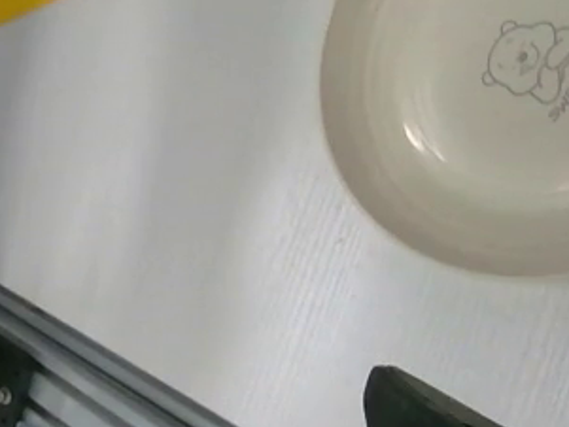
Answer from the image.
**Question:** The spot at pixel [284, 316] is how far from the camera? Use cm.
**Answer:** It's 42.6 cm away.

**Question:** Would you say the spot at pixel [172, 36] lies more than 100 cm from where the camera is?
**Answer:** No

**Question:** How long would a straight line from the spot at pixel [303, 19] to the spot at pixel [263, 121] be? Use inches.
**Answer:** 2.4 in or so.

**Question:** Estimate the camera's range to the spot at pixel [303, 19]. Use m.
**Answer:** The camera is 0.430 m from the spot at pixel [303, 19].

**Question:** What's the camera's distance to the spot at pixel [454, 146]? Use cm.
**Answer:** Estimated at 37.8 cm.

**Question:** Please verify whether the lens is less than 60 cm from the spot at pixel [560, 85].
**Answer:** Yes

